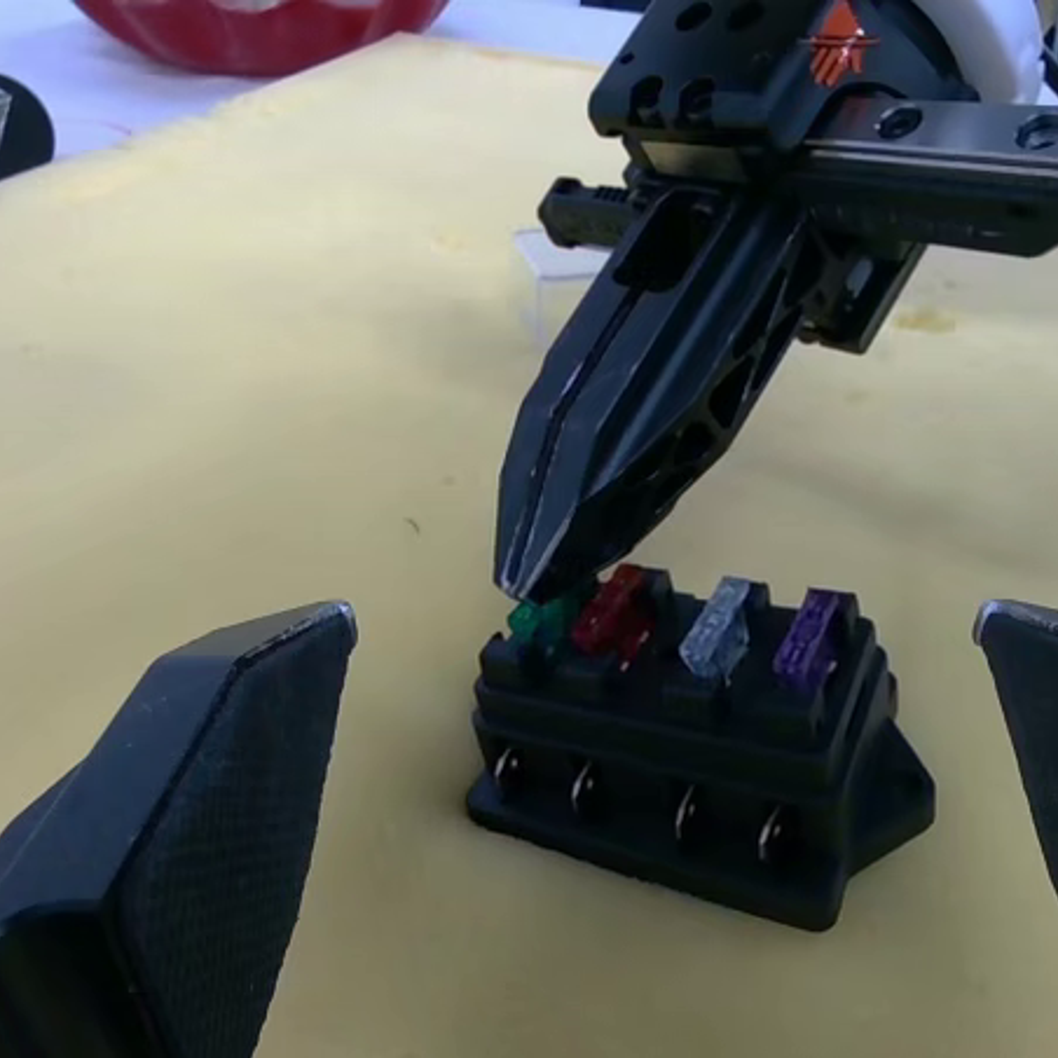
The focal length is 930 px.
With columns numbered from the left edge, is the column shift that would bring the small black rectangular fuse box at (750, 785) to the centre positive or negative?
negative
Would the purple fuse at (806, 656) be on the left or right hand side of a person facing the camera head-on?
left
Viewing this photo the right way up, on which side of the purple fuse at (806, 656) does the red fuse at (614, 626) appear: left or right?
left
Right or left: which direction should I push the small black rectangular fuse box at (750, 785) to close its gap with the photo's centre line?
left
